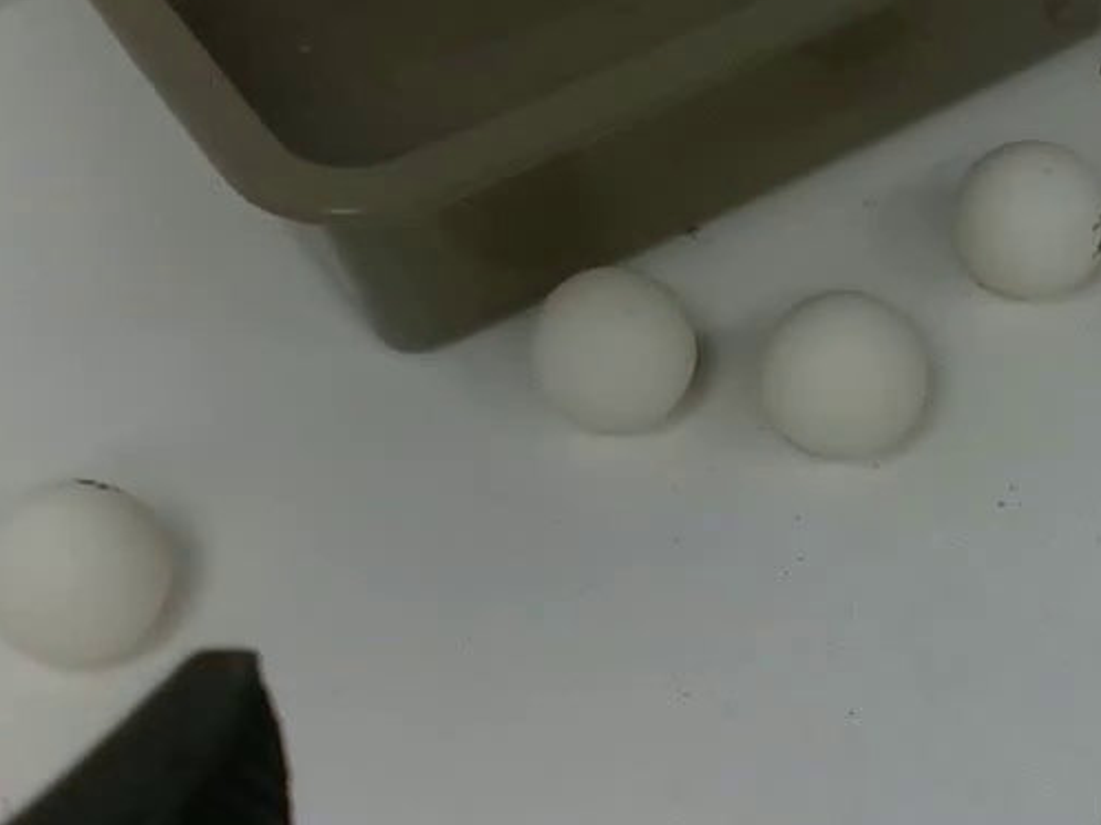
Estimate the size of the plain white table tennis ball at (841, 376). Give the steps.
Actual span ~ 4.0 cm
Edges: (763, 376), (929, 376)
Apparent span = 929 - 763 = 166 px
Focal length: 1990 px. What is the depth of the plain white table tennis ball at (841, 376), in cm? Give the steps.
Distance = focal length * actual span / apparent span = 1990 * 4.0 / 166 = 48.0 cm
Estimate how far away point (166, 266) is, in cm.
53.4
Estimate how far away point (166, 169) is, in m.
0.562
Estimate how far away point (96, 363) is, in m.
0.510
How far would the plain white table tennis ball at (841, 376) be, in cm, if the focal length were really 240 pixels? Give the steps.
Distance = focal length * actual span / apparent span = 240 * 4.0 / 166 = 5.8 cm
